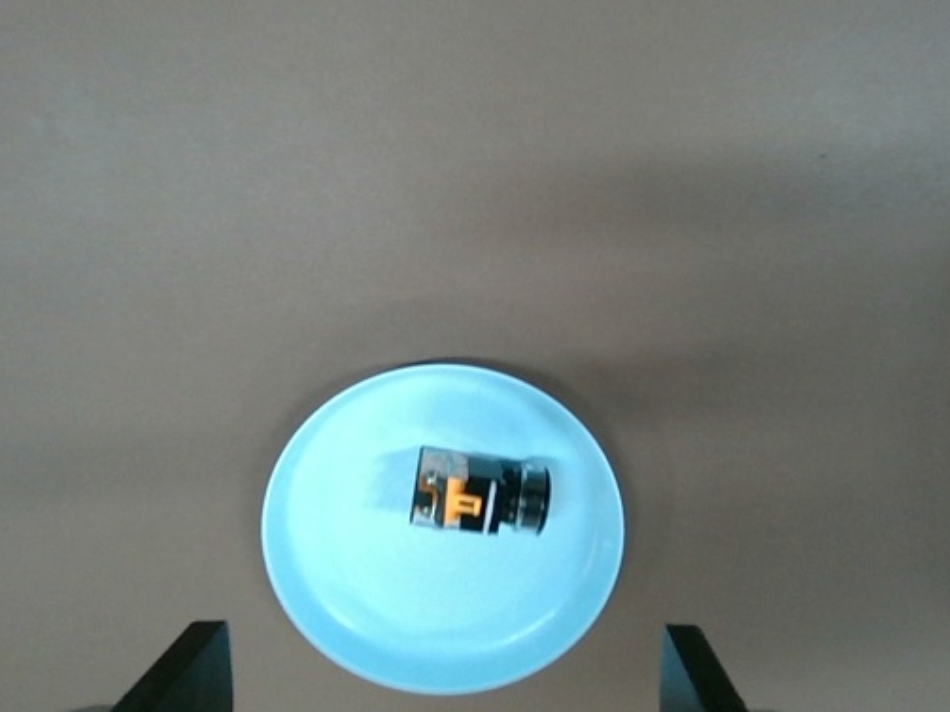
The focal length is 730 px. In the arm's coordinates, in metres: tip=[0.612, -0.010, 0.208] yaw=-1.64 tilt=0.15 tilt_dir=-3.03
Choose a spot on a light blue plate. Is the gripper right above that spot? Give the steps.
Light blue plate: pixel (424, 610)
Going straight down, the gripper lands at: (458, 414)
Offset right in the image ≈ -0.023 m
Offset up in the image ≈ -0.113 m
Image right, in the arm's axes = (cos(yaw), sin(yaw)) = (cos(-1.64), sin(-1.64)) = (-0.069, -0.998)
Image up, in the arm's axes = (-sin(yaw), cos(yaw)) = (0.998, -0.069)
Move = offset right * image right + offset up * image up = -0.023 * (-0.069, -0.998) + (-0.113) * (0.998, -0.069) = (-0.111, 0.031) m
New position = tip + move = (0.612, -0.010) + (-0.111, 0.031) = (0.501, 0.021) m
Distance to move = sqrt((-0.111)^2 + 0.031^2) = 0.115 m
Lined up (within 0.02 m)? 0.115 >= 0.02, so no
